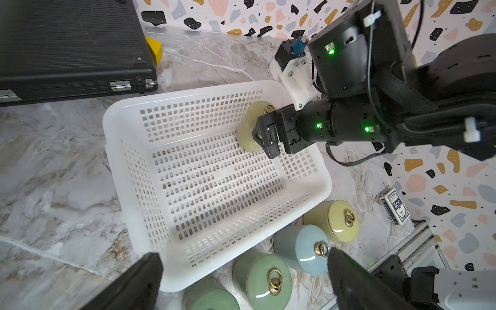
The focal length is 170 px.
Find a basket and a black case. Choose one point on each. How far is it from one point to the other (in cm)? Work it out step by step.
Basket: at (207, 197), depth ≈ 35.8 cm
Black case: at (75, 51), depth ≈ 30.2 cm
Gap in the image plane ≈ 33.2 cm
Depth gap = 35.8 - 30.2 = 5.6 cm
Distance = √(gap in the image plane² + depth gap²) = √(33.2² + 5.6²) = 33.7 cm
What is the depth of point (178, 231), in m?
0.324
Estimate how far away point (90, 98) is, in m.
0.336
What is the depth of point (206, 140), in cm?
39.7
